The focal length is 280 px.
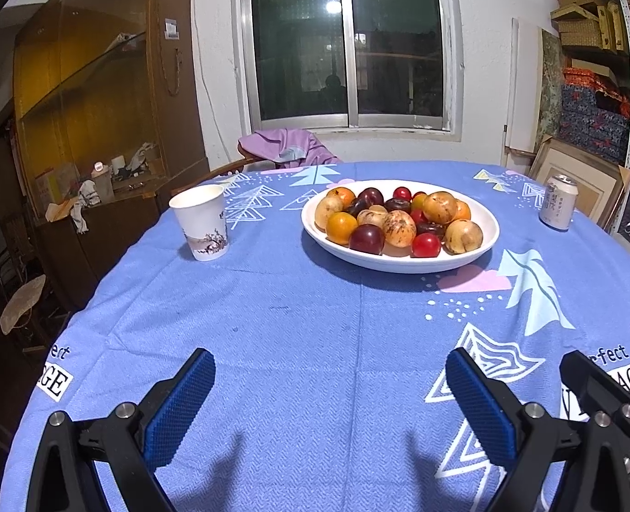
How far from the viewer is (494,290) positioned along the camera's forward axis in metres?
0.254

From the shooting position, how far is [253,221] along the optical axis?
44.1 cm

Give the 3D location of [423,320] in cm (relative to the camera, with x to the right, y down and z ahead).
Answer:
(9.7, 5.7, 23.4)

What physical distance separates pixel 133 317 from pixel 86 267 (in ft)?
4.303

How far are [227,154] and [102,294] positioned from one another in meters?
1.303

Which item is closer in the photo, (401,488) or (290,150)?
(401,488)

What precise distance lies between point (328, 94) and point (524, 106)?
1127mm

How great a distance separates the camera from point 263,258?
0.344m

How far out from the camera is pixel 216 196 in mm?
319

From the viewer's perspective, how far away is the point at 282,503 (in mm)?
116

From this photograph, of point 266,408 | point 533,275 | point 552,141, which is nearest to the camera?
point 266,408

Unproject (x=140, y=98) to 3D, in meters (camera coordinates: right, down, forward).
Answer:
(-0.953, -0.866, 1.132)

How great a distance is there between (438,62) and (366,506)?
5.814 feet

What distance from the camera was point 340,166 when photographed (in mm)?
636

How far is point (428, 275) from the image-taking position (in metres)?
0.289

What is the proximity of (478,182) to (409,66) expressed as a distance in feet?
3.737

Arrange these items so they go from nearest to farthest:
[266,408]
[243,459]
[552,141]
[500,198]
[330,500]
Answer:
[330,500] < [243,459] < [266,408] < [500,198] < [552,141]

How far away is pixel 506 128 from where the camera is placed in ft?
3.973

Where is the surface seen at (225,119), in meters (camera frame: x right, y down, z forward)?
(-0.481, -0.731, 1.325)

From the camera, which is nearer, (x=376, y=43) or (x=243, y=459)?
(x=243, y=459)

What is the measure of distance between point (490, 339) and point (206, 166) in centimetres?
151.0

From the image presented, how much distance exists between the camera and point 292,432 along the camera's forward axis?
159mm
